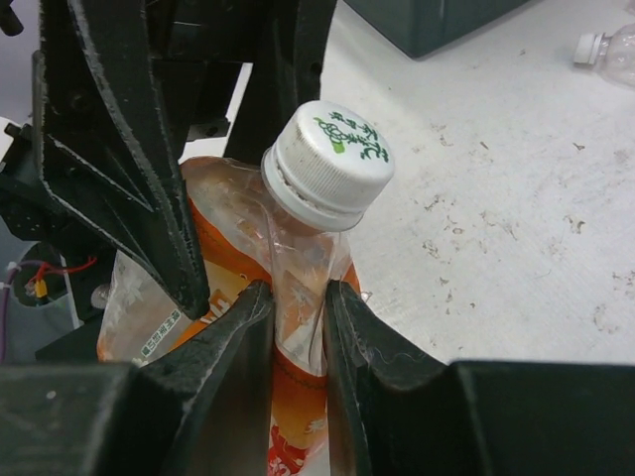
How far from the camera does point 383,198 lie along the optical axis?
45.4 centimetres

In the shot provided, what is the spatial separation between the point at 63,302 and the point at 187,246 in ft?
1.344

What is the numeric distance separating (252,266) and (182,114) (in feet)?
0.261

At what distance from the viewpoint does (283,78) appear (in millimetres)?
166

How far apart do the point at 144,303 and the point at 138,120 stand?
0.255 feet

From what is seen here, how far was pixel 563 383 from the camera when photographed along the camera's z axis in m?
0.033

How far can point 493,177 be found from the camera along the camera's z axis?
44.3 cm

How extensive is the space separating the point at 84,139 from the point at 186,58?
4.7 cm

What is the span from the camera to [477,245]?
0.409 m

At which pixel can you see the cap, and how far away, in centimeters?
(333, 158), 10.0 centimeters

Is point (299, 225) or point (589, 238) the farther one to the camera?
point (589, 238)

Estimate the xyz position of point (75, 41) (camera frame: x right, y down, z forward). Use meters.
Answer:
(-0.072, -0.059, 0.125)

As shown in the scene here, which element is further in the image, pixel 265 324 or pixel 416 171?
pixel 416 171

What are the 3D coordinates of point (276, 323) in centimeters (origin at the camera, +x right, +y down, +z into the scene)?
(-1.2, 2.4, 12.1)

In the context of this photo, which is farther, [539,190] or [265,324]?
[539,190]

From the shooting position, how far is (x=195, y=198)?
0.146 metres

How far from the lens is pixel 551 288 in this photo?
37.7 centimetres

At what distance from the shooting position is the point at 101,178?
141 mm
